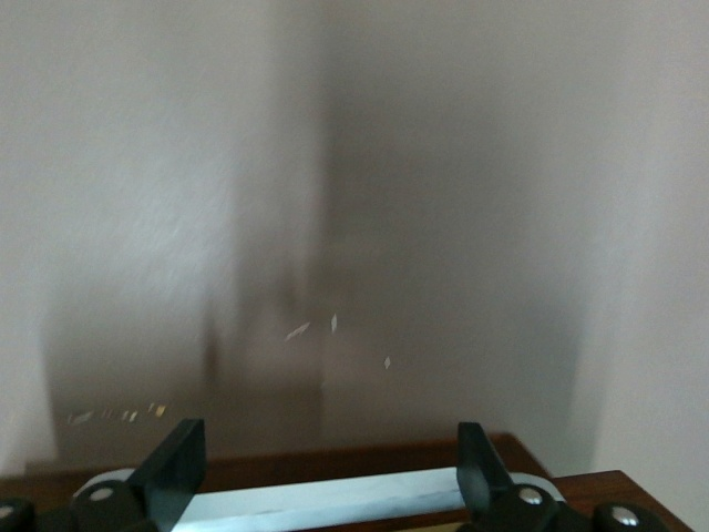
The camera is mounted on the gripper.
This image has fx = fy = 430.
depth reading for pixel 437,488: 189 millimeters.
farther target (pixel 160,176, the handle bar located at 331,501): Pixel 160,176.
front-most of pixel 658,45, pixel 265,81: Pixel 265,81.
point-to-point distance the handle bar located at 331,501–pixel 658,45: 337 millimeters.
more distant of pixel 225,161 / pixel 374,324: Pixel 374,324.
